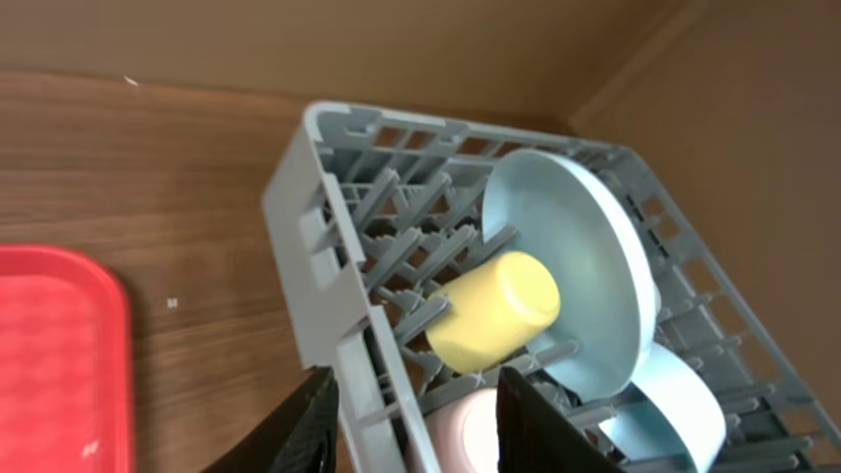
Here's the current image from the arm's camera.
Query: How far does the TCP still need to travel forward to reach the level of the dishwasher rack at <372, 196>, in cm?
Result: The axial distance from the jaws to the dishwasher rack at <372, 196> is 23.2 cm.
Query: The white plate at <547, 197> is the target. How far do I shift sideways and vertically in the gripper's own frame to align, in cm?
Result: In the gripper's own frame, pointing the fingers straight at the white plate at <547, 197> calls for a shift of 8.8 cm to the right and 3.4 cm down.
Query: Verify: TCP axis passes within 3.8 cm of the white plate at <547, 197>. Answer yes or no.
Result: no
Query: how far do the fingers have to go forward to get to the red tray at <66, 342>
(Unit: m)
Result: Along where the gripper points, the separation between its tips and the red tray at <66, 342> is 0.119 m.
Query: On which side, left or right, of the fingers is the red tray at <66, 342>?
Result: The side of the gripper that the red tray at <66, 342> is on is the left.
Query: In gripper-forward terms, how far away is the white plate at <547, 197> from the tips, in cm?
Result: Along the gripper's pointing direction, the white plate at <547, 197> lies ahead of the fingertips by 20.8 cm.
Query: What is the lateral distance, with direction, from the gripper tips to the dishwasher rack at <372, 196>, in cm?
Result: Centering the tool tip on the dishwasher rack at <372, 196> calls for a sideways translation of 3.6 cm to the left.
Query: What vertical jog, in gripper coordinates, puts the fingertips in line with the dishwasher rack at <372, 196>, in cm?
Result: The gripper's vertical error to the dishwasher rack at <372, 196>, expressed in its own frame, is 4.2 cm down.
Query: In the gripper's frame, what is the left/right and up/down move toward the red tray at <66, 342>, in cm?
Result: In the gripper frame, pointing the fingers straight at the red tray at <66, 342> calls for a shift of 20.2 cm to the left and 8.7 cm down.
